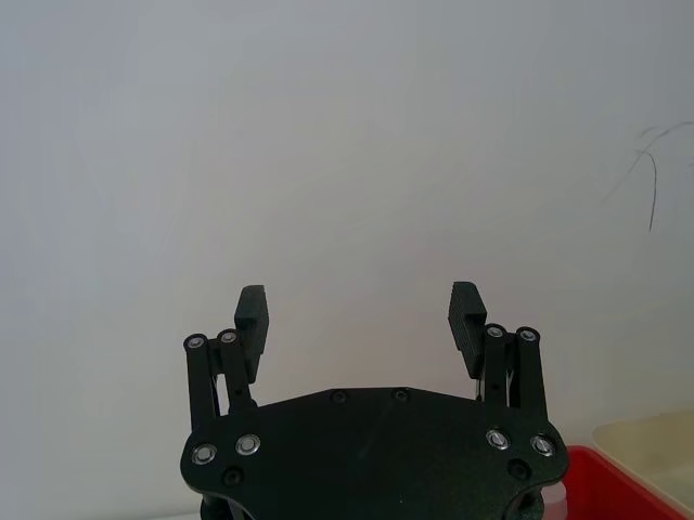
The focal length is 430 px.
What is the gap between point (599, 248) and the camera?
556 mm

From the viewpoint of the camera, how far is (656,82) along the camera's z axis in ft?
1.75

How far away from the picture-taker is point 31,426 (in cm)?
47.1

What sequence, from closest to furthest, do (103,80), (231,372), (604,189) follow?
(231,372), (103,80), (604,189)

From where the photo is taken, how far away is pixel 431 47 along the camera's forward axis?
476 millimetres

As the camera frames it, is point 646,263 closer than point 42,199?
No

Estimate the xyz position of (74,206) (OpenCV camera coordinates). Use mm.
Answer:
(-294, -50, 454)

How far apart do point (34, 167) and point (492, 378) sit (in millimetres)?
495

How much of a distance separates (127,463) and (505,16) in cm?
67.3

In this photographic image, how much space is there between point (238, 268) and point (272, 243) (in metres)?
0.05

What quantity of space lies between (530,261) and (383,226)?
0.20 meters

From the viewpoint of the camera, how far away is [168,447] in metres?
0.50

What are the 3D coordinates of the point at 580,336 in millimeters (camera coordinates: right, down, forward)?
(318, 114, 583)

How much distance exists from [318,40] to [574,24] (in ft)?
1.00

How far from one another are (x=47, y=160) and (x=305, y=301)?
31.4 centimetres

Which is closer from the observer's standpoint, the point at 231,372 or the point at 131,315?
the point at 231,372

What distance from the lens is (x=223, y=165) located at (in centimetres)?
46.6

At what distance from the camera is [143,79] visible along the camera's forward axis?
436mm

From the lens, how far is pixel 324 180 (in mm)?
487

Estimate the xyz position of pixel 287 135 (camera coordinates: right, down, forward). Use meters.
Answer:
(-0.067, -0.130, 0.471)

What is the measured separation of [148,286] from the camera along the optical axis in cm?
49.4

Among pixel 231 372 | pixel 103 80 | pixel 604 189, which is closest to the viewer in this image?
pixel 231 372
